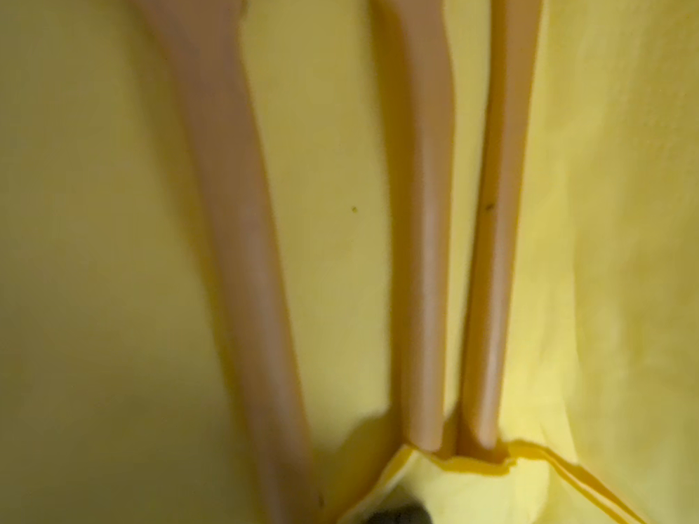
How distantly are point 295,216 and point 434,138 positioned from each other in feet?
0.076

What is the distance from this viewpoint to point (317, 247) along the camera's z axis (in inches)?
2.71

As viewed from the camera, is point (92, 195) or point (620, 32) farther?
point (620, 32)

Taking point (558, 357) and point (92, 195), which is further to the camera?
point (558, 357)

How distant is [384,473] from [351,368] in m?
0.022

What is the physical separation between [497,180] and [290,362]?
0.044 meters

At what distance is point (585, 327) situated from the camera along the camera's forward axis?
0.345 ft

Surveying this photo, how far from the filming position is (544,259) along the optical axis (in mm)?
94

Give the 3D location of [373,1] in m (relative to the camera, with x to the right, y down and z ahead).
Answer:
(0.003, -0.032, 0.062)

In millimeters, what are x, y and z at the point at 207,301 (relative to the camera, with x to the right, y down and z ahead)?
(-18, 5, 63)

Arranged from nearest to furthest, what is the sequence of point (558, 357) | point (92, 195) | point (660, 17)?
point (92, 195) → point (660, 17) → point (558, 357)

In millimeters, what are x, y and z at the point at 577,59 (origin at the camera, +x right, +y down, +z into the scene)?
(39, -32, 78)

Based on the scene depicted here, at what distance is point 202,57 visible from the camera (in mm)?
52

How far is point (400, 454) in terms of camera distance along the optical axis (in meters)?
0.087

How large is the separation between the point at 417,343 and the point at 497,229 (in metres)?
0.023

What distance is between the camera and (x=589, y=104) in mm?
81

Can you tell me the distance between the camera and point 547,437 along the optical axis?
117 millimetres

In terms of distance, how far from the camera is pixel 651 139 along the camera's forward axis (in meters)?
0.081

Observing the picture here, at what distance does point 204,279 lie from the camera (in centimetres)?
6.2

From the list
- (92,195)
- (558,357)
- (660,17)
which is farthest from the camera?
(558,357)

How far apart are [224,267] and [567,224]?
2.68 inches

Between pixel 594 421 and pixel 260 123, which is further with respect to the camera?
pixel 594 421
